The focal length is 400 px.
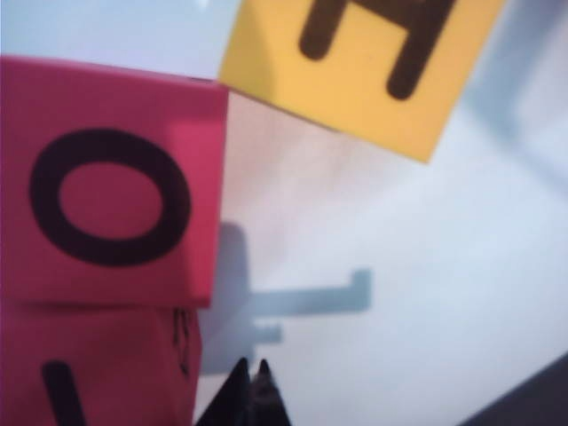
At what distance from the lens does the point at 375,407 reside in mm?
179

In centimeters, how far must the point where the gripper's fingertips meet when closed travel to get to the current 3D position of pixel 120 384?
3.1

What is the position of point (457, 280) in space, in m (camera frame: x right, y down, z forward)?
(0.067, 0.027, 0.163)

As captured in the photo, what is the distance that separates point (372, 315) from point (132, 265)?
0.10 metres

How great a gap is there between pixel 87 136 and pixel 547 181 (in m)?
0.16

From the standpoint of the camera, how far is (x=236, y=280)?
0.15 meters

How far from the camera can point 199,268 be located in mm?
91

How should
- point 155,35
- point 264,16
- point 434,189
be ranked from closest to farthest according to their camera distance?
point 264,16 → point 155,35 → point 434,189

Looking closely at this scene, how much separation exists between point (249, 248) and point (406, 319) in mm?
72

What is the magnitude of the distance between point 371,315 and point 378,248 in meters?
0.03

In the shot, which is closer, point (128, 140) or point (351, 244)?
point (128, 140)

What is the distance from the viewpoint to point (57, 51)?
0.12m

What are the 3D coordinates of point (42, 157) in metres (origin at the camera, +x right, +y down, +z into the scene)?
(-0.049, -0.011, 0.080)

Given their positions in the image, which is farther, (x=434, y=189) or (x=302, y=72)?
(x=434, y=189)

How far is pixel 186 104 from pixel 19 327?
62mm

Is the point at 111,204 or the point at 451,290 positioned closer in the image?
the point at 111,204

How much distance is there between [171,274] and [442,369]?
13.8 centimetres

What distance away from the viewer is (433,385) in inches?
7.06

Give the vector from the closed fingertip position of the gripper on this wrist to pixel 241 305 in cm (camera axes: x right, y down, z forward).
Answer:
(-1.0, -0.3, 6.0)

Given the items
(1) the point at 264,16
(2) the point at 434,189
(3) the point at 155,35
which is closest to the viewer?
(1) the point at 264,16

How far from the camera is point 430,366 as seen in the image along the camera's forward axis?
0.18 meters

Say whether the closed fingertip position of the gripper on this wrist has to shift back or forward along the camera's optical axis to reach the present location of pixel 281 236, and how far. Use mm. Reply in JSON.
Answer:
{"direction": "forward", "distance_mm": 53}

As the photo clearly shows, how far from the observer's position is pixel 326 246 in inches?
5.96

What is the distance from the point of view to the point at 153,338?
0.09 m

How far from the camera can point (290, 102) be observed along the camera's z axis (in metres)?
0.08

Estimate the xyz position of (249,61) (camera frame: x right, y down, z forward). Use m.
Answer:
(-0.008, -0.030, 0.079)

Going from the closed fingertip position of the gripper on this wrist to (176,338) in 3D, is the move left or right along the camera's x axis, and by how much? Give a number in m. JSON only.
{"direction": "left", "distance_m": 0.022}
